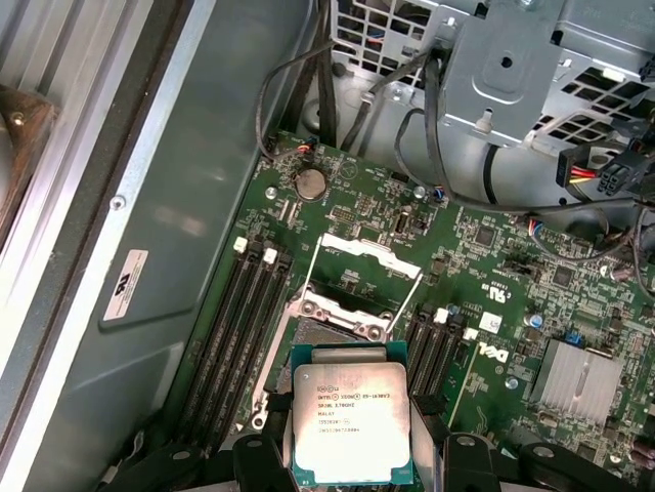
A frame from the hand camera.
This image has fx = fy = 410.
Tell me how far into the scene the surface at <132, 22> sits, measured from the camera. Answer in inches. 12.1 inches
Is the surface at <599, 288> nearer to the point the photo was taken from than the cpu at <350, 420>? no
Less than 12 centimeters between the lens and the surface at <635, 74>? no
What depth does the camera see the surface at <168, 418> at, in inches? 10.6 inches
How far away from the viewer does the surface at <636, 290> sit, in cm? 27.0 centimeters
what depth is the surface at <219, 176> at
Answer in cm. 22.3 centimeters
